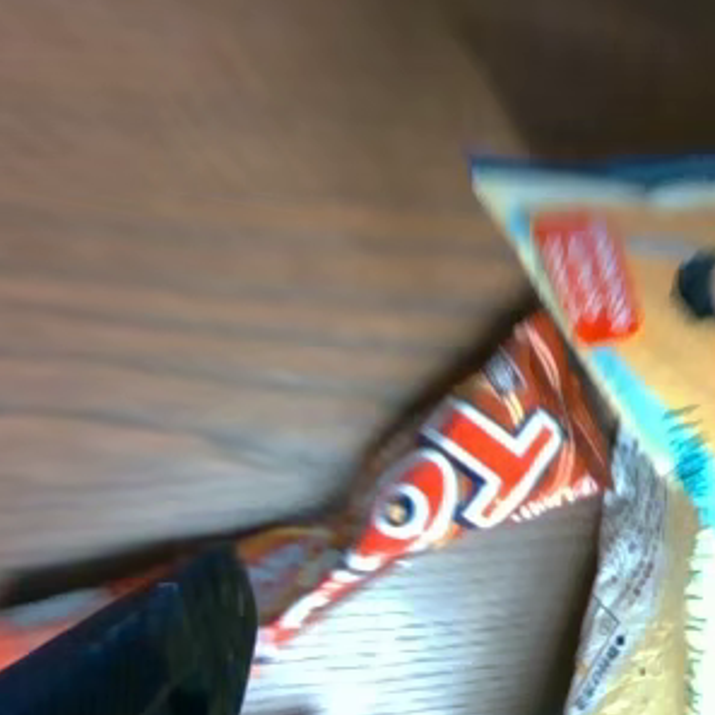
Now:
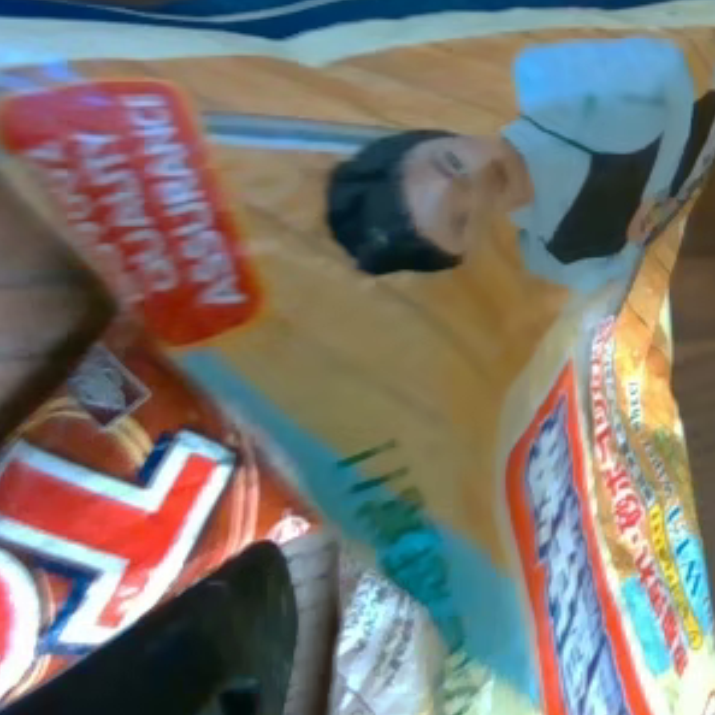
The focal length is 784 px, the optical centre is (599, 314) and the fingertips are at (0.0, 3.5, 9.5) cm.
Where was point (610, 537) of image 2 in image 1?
out of view
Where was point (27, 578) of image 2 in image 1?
[454, 475]
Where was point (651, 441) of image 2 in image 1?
out of view
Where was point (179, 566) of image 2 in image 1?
[524, 493]
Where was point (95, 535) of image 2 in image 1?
[488, 459]
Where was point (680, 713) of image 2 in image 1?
out of view
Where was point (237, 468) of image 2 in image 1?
[563, 439]
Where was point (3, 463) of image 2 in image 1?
[444, 408]
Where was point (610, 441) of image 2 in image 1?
out of view
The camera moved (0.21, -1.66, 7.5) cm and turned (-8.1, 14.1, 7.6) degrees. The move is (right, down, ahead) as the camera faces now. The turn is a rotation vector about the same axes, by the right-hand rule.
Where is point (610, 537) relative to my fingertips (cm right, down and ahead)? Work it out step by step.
Match in image 1: out of view, so can't triangulate
Depth by eye ≈ 14.8 cm
Right of the camera = (x - centre x) × depth / focal length = (610 - 599) × 14.8 / 784 = 0.2 cm
Down from the camera = (y - centre y) × depth / focal length = (537 - 314) × 14.8 / 784 = 4.2 cm
From the fingertips = (right, down, depth) - fingertips = (0.2, 4.2, 14.8) - (0.0, 3.5, 9.5) = (0.2, 0.7, 5.3) cm
If I closed now, would that point be between the fingertips? no
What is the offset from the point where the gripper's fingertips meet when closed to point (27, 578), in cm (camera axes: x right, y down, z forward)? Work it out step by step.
Match in image 1: (454, 475)
Lens distortion: small
Corrected for the turn = (454, 475) rotated by (8.1, -14.1, -7.6) degrees = (264, 402)
Disparity in x = 264 - 27 = 237 px
Pixels from centre = 264 - 599 = -335 px
Depth = (focal length × move right - pixels from centre × move ahead) / disparity = (784 × 0.21 - (-335) × 7.5) / 237 = (164.64 - (-2512.5)) / 237 = 2677.14 / 237 = 11.3 cm
Right of the camera ≈ -8.4 cm
Down from the camera ≈ 3.9 cm
From the fingertips = (right, down, depth) - fingertips = (-8.4, 3.9, 11.3) - (0.0, 3.5, 9.5) = (-8.4, 0.4, 1.8) cm
If I closed now, would that point be between the fingertips? no
